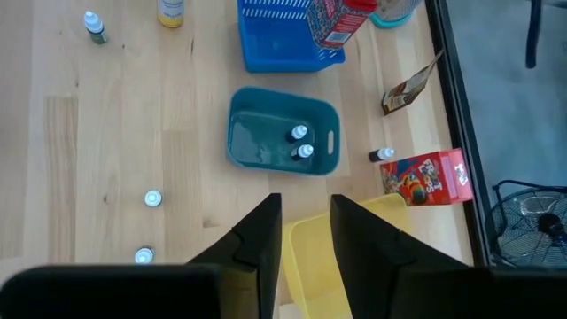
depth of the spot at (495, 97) 200.7 cm
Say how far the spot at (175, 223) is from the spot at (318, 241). 20.3 cm
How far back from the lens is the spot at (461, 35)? 199.9 cm
